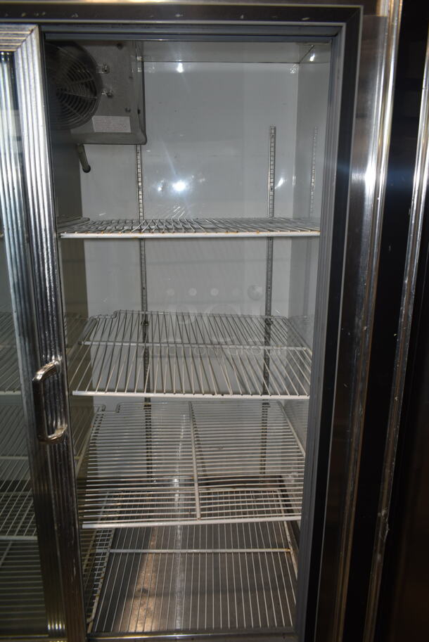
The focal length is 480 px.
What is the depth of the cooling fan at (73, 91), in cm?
111.9
